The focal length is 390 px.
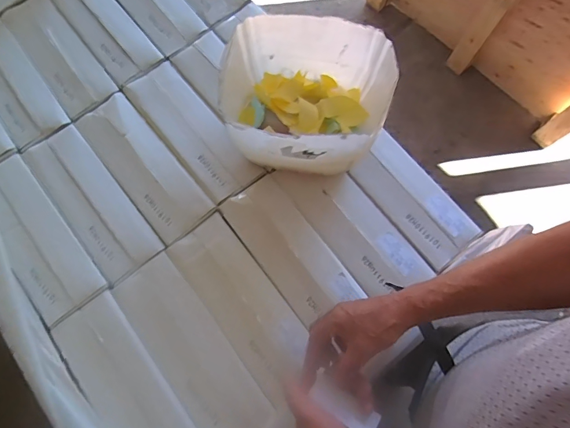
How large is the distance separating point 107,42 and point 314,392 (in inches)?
29.82

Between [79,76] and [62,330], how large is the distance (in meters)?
0.48

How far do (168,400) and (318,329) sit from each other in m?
0.27

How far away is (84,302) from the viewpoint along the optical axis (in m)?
0.63

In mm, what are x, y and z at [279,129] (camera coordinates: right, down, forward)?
(-10, -149, 682)

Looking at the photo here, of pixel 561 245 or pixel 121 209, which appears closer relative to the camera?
pixel 561 245

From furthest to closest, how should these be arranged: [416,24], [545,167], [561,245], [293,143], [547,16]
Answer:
[416,24] → [545,167] → [547,16] → [293,143] → [561,245]

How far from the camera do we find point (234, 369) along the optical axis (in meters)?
0.60

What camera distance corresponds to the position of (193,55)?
30.31 inches

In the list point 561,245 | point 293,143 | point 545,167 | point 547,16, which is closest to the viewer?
point 561,245

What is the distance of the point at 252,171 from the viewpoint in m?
0.69

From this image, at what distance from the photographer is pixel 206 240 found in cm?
65.6

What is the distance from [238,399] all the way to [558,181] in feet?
5.41

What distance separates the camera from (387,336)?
0.46 metres

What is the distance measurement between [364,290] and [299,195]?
191 mm

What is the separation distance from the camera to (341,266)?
64.8cm

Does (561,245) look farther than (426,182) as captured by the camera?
No

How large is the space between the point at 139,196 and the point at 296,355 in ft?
1.24

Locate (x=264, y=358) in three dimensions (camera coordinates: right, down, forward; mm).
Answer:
(-32, 221, 604)

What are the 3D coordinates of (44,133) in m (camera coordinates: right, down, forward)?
(-0.460, -0.154, 0.724)

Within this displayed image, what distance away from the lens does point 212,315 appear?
615mm

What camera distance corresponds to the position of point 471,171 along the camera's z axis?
1621 mm

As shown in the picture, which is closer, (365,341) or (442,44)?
(365,341)
